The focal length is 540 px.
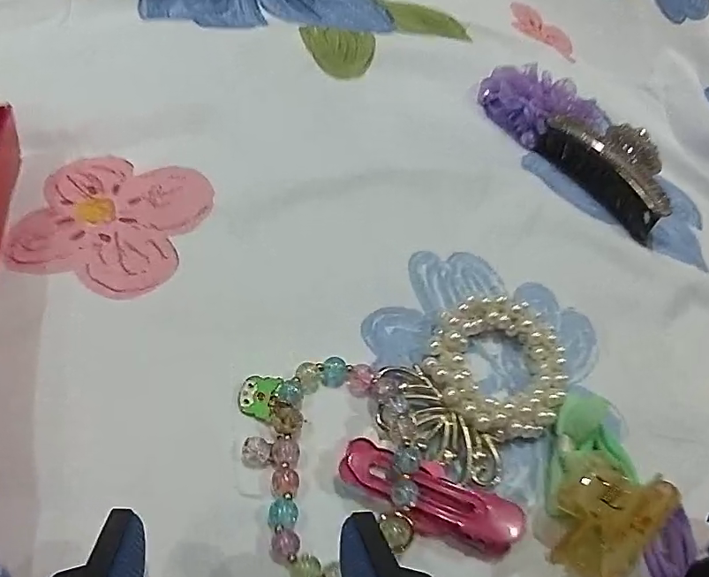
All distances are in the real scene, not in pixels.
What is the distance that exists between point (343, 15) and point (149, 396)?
31.9cm

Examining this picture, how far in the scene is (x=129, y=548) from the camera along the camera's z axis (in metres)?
0.093

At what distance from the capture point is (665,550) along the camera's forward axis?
142mm

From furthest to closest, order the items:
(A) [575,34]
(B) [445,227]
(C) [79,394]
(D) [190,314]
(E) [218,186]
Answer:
(A) [575,34]
(B) [445,227]
(E) [218,186]
(D) [190,314]
(C) [79,394]

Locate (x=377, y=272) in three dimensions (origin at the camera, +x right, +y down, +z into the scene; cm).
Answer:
(0.9, -0.6, 21.0)

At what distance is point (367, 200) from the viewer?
0.235 metres

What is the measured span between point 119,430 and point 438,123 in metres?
0.238

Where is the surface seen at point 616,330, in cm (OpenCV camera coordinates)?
(12.3, 1.4, 23.3)

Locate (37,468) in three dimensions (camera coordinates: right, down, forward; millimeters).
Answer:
(-88, 49, 127)

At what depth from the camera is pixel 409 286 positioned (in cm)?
21.0

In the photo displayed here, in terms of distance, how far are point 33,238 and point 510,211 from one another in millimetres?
213

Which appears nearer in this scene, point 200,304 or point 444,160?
point 200,304

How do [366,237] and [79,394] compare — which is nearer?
[79,394]

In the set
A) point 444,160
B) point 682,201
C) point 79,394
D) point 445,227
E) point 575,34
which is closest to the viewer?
point 79,394

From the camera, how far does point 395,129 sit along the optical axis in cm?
27.9

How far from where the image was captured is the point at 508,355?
202 millimetres

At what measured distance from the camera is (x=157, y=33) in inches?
11.12

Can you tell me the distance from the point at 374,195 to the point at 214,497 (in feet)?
0.483

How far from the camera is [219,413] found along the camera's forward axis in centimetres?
15.6

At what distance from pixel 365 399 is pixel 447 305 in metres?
0.057

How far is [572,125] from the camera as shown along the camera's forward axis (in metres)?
0.309

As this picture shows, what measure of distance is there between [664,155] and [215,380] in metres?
0.426

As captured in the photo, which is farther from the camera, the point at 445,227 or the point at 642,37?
the point at 642,37
